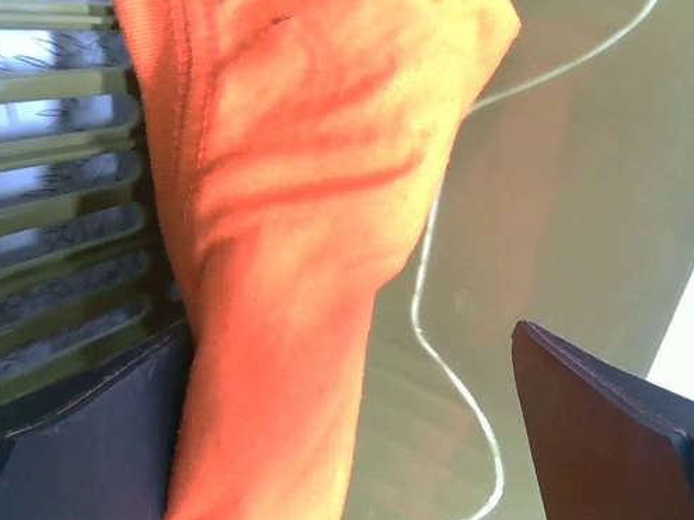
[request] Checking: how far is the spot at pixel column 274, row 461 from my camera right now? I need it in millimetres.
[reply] The depth is 128 mm.
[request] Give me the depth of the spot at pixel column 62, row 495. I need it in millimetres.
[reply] About 81 mm from the camera.
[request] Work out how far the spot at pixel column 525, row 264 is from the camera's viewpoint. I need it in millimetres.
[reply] 247 mm or so.
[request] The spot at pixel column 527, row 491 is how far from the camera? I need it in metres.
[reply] 0.279 m or so.
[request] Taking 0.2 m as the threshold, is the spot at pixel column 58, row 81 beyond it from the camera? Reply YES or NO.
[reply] NO
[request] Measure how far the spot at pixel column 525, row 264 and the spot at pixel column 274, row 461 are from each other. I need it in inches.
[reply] Best guess: 6.3 in.
